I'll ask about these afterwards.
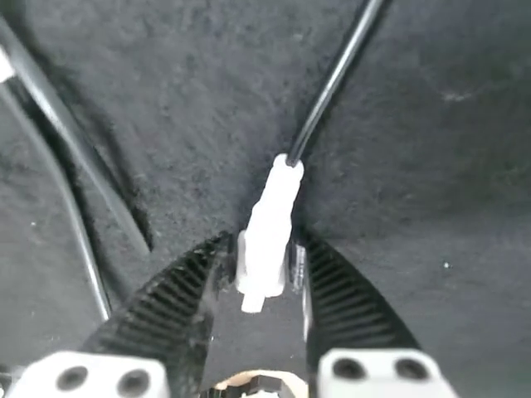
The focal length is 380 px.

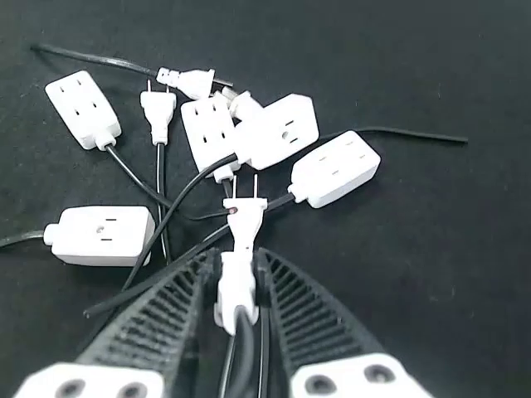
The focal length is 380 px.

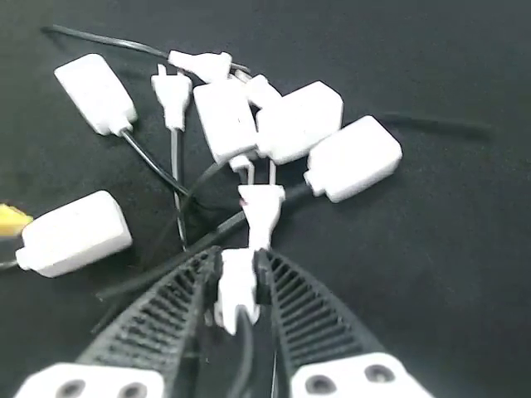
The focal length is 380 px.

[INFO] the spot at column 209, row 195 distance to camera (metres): 0.226
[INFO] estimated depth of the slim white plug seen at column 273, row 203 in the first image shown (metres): 0.104
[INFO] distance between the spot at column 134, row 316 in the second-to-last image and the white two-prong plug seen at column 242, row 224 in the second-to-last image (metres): 0.121
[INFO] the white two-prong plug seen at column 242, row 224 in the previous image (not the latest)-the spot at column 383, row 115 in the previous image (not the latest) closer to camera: white two-prong plug seen at column 242, row 224 in the previous image (not the latest)
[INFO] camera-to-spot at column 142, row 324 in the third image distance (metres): 0.090
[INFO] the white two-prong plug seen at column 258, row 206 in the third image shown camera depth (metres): 0.205
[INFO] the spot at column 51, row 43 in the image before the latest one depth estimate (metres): 0.302
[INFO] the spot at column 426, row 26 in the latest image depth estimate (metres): 0.280
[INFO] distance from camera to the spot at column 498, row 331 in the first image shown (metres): 0.147
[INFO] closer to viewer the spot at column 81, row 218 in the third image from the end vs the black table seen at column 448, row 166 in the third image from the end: black table seen at column 448, row 166 in the third image from the end
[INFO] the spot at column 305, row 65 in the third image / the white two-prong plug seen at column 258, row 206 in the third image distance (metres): 0.121
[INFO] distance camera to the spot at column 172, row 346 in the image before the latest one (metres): 0.084
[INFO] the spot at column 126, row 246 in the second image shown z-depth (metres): 0.200
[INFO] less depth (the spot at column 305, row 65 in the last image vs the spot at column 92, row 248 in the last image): spot at column 92, row 248 in the last image
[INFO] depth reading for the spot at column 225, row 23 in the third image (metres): 0.286
